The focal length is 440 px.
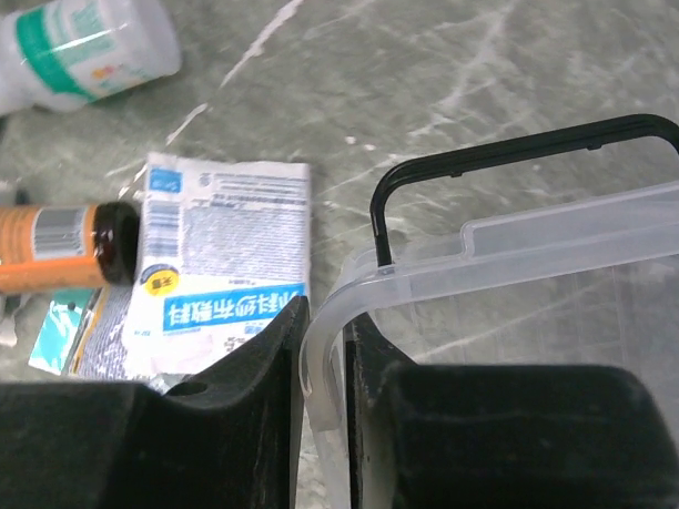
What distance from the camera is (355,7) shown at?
219 millimetres

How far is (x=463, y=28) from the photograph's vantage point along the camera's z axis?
21.6 cm

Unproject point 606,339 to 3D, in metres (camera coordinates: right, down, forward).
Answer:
(0.146, 0.047, 0.234)

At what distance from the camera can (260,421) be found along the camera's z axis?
66 millimetres

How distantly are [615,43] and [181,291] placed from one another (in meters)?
0.248

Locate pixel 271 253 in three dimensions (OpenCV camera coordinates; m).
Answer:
(-0.035, -0.001, 0.223)

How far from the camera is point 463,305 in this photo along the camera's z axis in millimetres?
238

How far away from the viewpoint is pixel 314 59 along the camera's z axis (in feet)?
0.738

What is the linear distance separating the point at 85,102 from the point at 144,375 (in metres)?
0.141

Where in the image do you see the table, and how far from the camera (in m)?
(447, 57), 0.219 m

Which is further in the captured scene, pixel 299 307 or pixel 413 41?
pixel 413 41

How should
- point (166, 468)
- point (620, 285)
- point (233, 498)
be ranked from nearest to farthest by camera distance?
1. point (166, 468)
2. point (233, 498)
3. point (620, 285)

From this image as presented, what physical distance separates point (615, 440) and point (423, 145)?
21.0 cm

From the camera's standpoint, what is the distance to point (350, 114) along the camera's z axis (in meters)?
0.228

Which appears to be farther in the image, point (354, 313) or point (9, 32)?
point (9, 32)

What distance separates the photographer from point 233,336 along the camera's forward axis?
224mm

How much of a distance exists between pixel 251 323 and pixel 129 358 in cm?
6.5

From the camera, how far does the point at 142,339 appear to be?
220 millimetres
